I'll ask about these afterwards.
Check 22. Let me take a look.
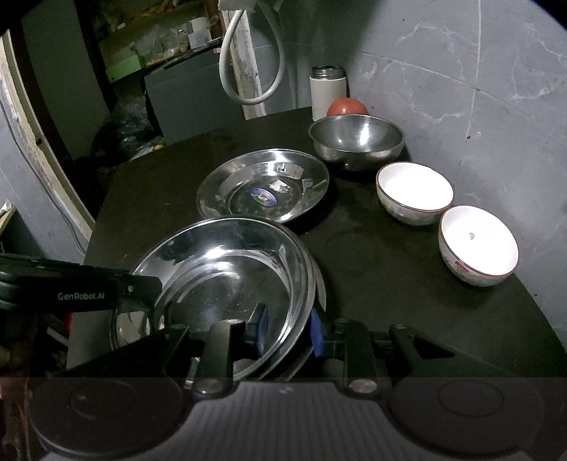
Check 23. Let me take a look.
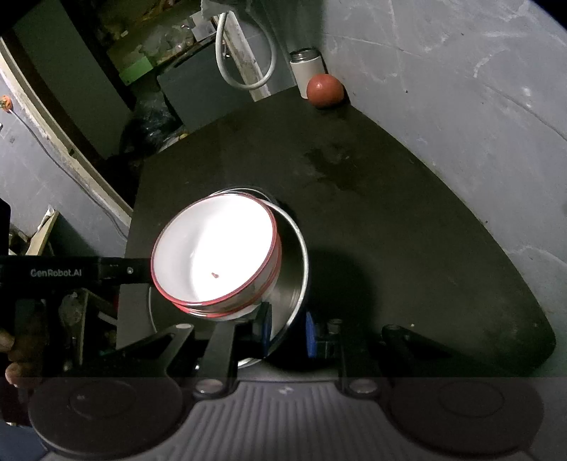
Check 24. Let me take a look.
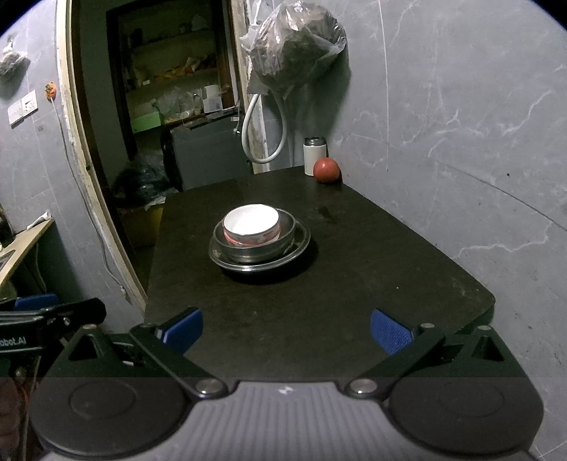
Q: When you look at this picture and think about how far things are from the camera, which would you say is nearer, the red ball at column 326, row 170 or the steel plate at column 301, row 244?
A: the steel plate
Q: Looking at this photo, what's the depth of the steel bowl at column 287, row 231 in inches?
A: around 15.3 inches
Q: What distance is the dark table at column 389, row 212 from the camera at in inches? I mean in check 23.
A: around 11.1 inches
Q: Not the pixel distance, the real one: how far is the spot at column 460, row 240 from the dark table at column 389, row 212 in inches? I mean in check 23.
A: around 3.4 inches
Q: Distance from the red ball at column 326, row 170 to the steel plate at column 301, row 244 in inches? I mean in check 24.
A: around 13.3 inches
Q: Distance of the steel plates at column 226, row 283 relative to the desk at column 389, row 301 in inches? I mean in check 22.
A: around 5.4 inches
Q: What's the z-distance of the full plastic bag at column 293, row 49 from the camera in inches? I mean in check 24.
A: around 18.4 inches
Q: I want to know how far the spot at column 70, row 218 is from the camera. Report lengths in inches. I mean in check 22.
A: around 28.1 inches
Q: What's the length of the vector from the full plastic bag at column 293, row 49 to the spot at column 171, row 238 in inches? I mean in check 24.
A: around 19.7 inches
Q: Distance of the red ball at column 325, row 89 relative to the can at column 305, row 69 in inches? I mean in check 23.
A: around 3.4 inches
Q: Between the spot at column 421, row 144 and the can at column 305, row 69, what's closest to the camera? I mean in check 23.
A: the spot at column 421, row 144
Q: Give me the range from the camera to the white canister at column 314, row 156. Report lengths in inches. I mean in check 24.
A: around 28.4 inches
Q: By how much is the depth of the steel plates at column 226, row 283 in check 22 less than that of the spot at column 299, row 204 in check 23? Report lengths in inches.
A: 4.8 inches
